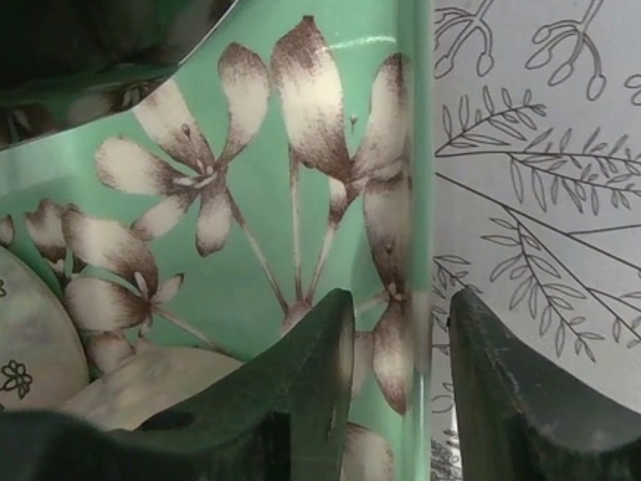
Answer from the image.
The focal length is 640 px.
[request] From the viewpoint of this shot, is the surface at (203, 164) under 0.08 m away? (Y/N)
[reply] N
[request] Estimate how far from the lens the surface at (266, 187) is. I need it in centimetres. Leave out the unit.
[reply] 15.9
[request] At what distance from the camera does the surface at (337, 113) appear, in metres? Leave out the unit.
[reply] 0.144
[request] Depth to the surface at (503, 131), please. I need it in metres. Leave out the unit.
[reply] 0.134
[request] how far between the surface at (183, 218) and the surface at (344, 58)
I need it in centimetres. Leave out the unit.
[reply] 6.3
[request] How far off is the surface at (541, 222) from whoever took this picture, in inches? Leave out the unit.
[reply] 5.4
